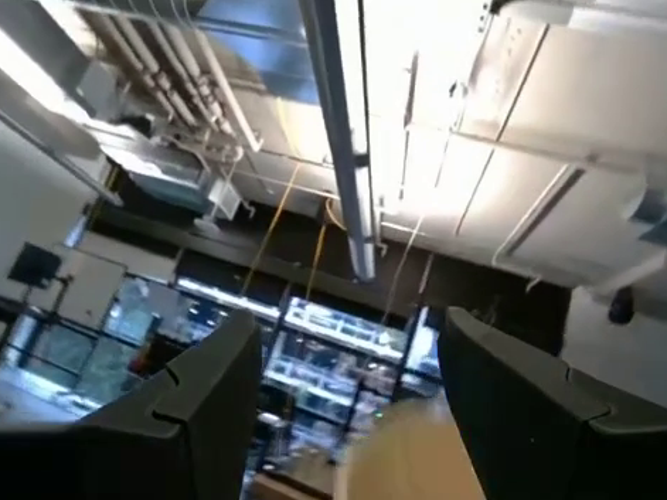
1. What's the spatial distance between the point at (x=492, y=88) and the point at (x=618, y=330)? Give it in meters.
3.245m
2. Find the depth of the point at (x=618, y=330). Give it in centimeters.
472.3cm
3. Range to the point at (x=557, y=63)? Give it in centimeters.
248.7cm
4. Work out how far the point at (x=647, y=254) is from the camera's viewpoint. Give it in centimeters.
398.9cm
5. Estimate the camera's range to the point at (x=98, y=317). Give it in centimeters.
508.1cm
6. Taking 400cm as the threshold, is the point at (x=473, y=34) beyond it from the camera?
No
